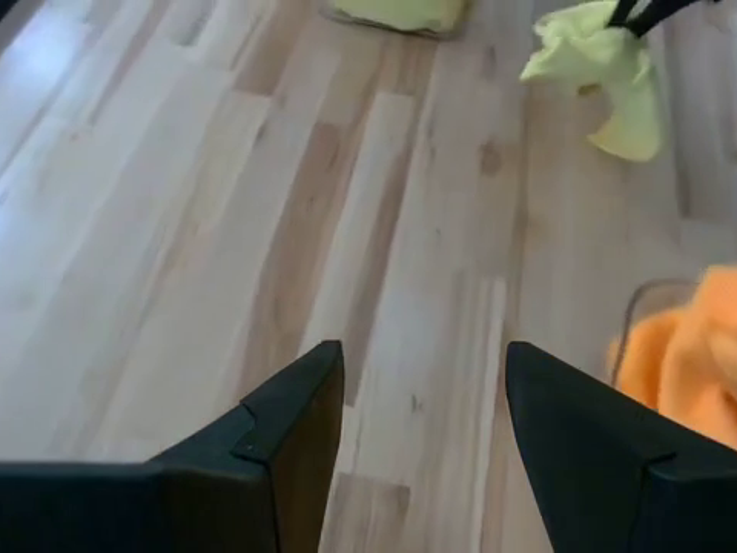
Which of the point at x=42, y=498 and the orange-filled basket seen at x=633, y=307 is at the greater distance from the camera?
(a) the point at x=42, y=498
(b) the orange-filled basket seen at x=633, y=307
(b) the orange-filled basket seen at x=633, y=307
How far is the point at x=258, y=309 from me, looking through this camera?
(a) 51.9 cm
(b) 113.2 cm
(c) 35.1 cm
(d) 76.6 cm
(c) 35.1 cm
Please determine how far apart the orange-filled basket seen at x=633, y=307 and the point at x=604, y=57 are.
(a) 31.6 cm
(b) 18.4 cm
(b) 18.4 cm
Report the depth value at the point at x=485, y=36.
(a) 22.3 cm
(b) 48.9 cm
(b) 48.9 cm
